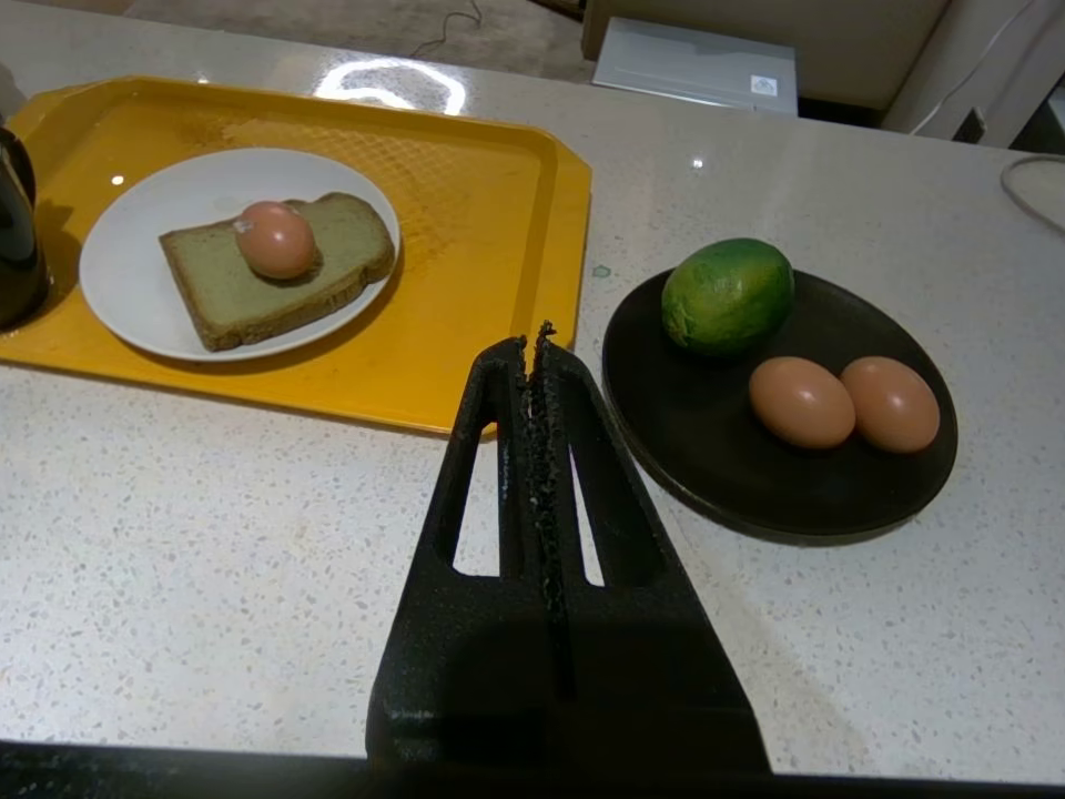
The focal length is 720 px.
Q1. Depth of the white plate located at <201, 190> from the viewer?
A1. approx. 50.2 cm

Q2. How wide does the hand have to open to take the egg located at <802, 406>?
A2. approx. 5.7 cm

